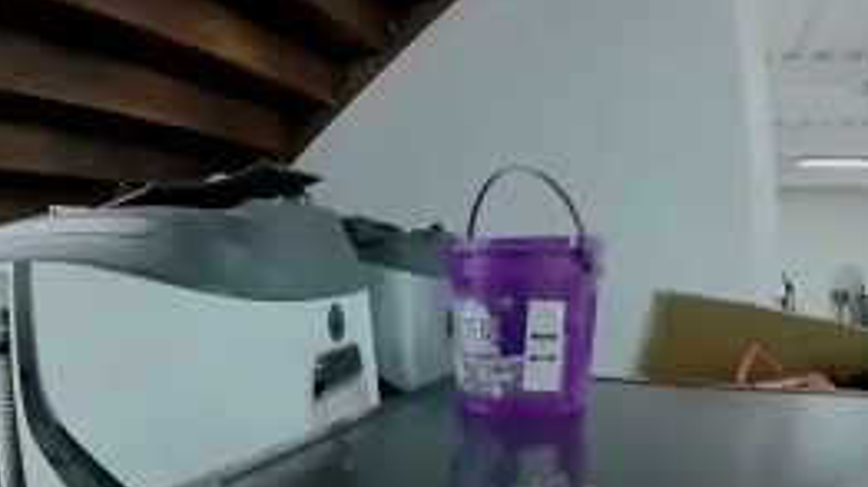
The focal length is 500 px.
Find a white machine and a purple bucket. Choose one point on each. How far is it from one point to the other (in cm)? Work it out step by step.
White machine: at (104, 356), depth ≈ 48.5 cm
Purple bucket: at (525, 296), depth ≈ 44.5 cm
Gap across the image ≈ 43.8 cm
Depth gap = 48.5 - 44.5 = 4.0 cm
Total distance = sqrt(gap across the image^2 + depth gap^2) = sqrt(43.8^2 + 4.0^2) = 44.0 cm
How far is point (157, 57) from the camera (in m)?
1.286
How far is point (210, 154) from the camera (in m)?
1.810
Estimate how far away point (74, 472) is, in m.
0.486
